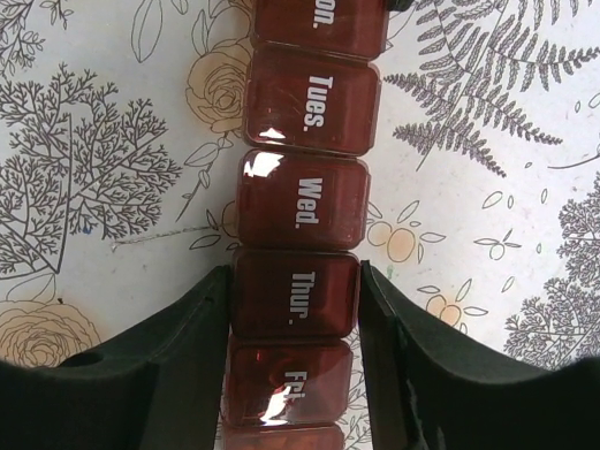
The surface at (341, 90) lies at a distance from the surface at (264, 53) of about 2.4 cm.
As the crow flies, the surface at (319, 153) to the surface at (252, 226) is 2.9 cm.
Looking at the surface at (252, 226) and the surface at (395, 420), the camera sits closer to the surface at (395, 420).
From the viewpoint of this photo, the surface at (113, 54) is 13.7 cm away.
